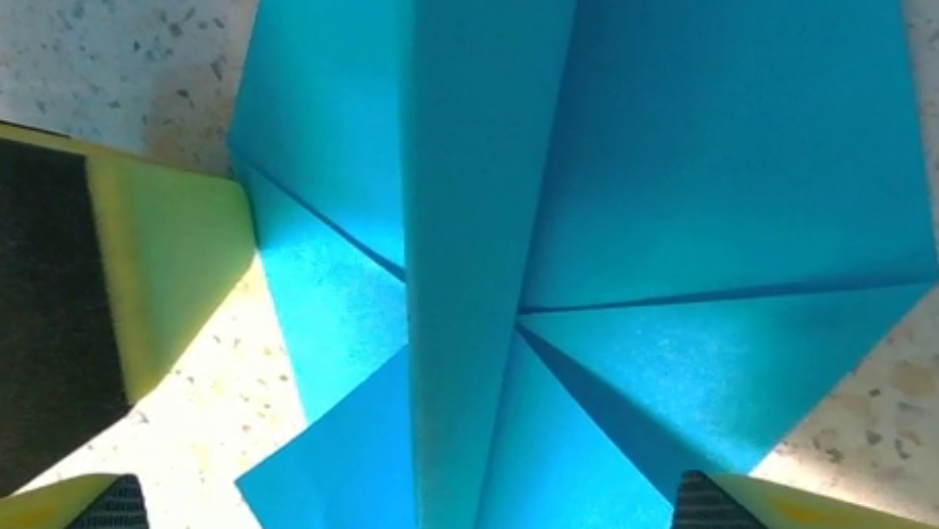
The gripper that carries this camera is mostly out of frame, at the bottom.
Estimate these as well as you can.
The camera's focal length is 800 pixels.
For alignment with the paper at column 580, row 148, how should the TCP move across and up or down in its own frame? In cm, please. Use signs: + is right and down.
(2.2, -3.4)
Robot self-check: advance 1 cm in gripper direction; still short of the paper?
yep
